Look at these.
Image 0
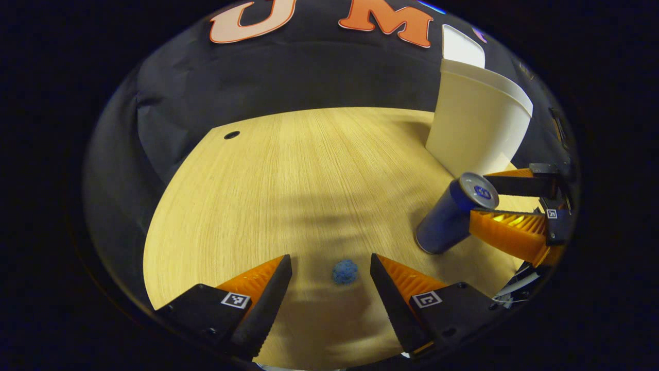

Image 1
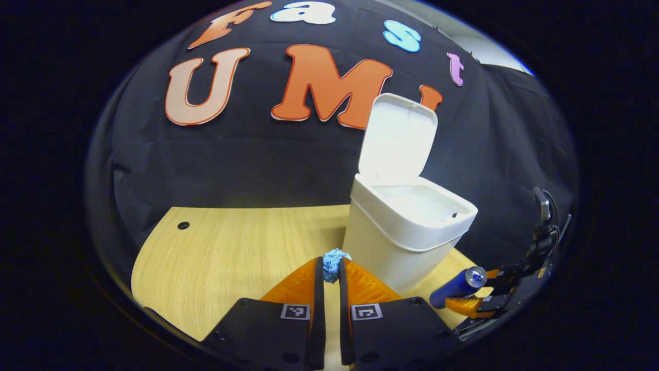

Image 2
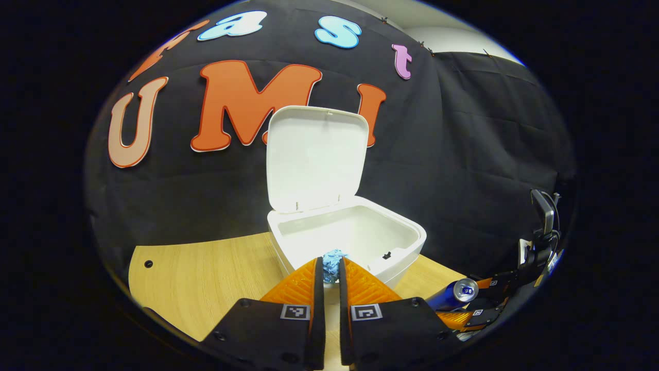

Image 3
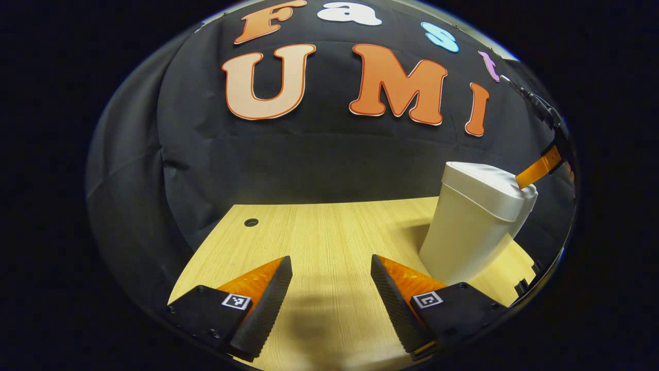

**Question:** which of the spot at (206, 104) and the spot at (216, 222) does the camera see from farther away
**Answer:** The spot at (216, 222) is the farther one.

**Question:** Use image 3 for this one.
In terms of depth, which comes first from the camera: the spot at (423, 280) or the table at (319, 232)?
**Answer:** The closer one is the spot at (423, 280).

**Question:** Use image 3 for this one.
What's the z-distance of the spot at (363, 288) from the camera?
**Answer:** 0.326 metres.

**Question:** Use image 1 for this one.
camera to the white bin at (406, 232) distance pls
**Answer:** Estimated at 0.185 metres.

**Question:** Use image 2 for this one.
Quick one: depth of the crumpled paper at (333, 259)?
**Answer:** 0.143 metres, roughly.

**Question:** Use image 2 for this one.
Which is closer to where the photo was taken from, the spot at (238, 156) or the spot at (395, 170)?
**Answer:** The spot at (238, 156) is in front.

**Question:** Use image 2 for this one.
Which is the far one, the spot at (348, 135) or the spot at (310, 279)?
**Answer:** The farther one is the spot at (348, 135).

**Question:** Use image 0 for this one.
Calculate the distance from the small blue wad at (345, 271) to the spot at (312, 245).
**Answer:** About 0.055 metres.

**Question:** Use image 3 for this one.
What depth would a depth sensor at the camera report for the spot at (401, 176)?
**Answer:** Estimated at 0.616 metres.

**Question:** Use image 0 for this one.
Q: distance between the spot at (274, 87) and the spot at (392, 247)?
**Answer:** approx 0.568 metres

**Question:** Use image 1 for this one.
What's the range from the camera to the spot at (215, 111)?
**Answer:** 0.352 metres or so.

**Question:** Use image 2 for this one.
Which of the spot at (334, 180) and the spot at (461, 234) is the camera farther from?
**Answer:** The spot at (461, 234) is more distant.

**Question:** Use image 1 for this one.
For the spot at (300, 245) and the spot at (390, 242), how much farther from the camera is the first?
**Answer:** Close to 0.294 metres.

